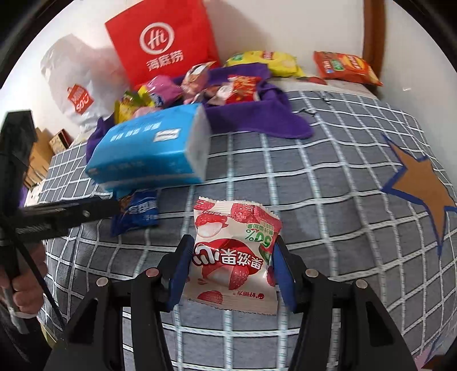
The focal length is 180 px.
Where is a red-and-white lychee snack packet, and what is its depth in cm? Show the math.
Position in the image: (231, 251)
Edge pixels: (193, 250), (272, 259)
Size in the image = √((272 - 193)² + (259 - 250)²) = 80 px
Real size ≈ 4.8 cm
Distance = focal length · real size / size in the image = 180 · 4.8 / 80 = 10.8 cm
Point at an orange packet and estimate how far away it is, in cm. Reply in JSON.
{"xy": [346, 67], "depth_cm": 29.0}
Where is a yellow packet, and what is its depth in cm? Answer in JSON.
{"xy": [266, 61], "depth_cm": 31.5}
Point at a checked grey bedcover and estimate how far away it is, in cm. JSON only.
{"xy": [328, 171], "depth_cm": 16.5}
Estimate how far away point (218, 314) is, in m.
0.114
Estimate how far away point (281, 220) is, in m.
0.152
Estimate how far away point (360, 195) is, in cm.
14.1
